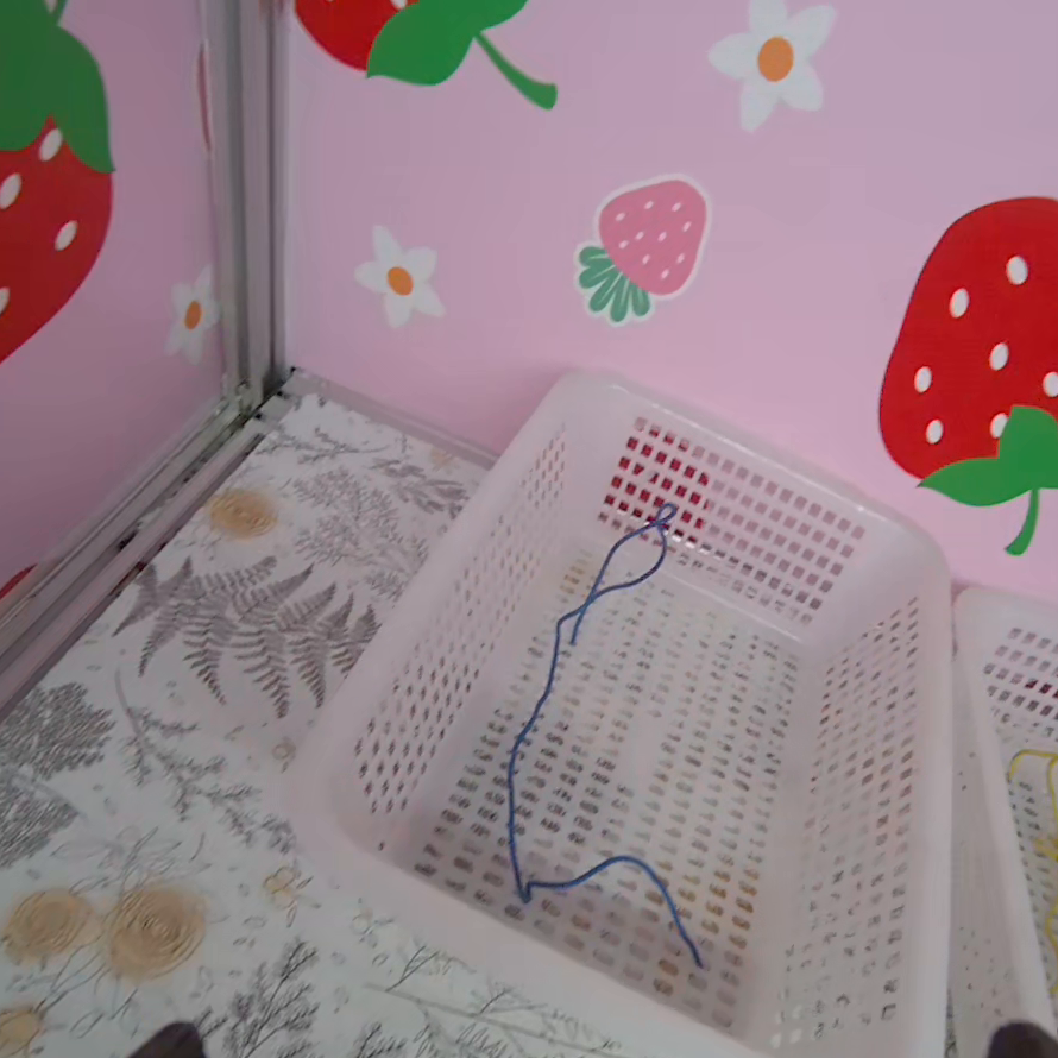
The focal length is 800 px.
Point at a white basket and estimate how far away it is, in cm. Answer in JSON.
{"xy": [737, 745], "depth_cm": 48.6}
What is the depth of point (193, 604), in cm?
44.1
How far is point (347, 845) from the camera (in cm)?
28.2
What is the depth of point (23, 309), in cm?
38.6
